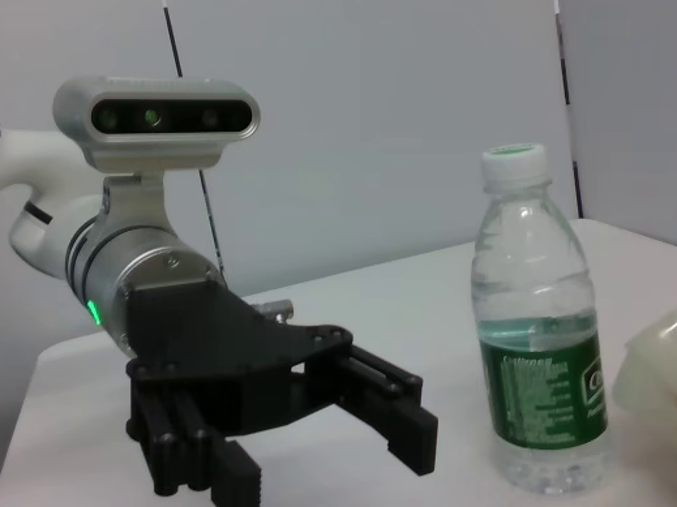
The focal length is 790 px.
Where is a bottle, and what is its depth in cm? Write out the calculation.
Position in the image: (536, 339)
Edges: (476, 329), (595, 310)
Size in the image = √((595 − 476)² + (329 − 310)²) = 121 px
Actual size ≈ 5.8 cm
Distance = focal length × actual size ÷ size in the image = 790 × 5.8 ÷ 121 = 37.9 cm
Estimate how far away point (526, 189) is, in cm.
38.8
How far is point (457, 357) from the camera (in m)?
0.591
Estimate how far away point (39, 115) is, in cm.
76.1
